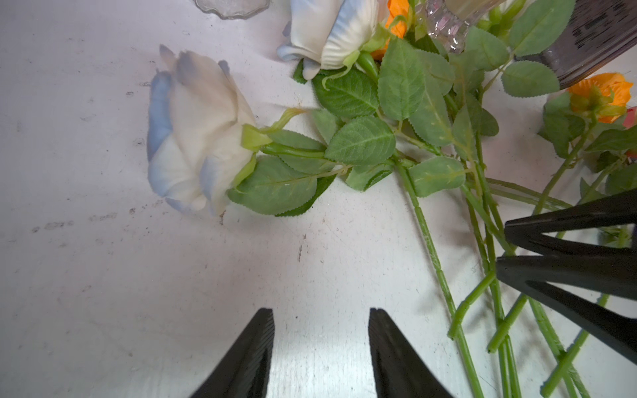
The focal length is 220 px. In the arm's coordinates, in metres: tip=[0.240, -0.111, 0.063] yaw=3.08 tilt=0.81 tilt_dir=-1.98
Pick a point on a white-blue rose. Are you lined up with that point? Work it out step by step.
White-blue rose: pixel (200, 111)
Spot straight below the gripper: (291, 302)
Gap right in the image ≈ -0.056 m
Gap up in the image ≈ 0.080 m
Image right, in the arm's axes = (cos(yaw), sin(yaw)) = (cos(3.08), sin(3.08)) = (-0.998, 0.062)
Image up, in the arm's axes = (-sin(yaw), cos(yaw)) = (-0.062, -0.998)
Move = gap right × image right + gap up × image up = -0.056 × (-0.998, 0.062) + 0.080 × (-0.062, -0.998) = (0.051, -0.083) m
New position = tip + move = (0.240, -0.111) + (0.051, -0.083) = (0.291, -0.194) m
Distance to move = √(0.051² + (-0.083)²) = 0.097 m
Lined up (within 0.02 m)? 0.097 ≥ 0.02, so no
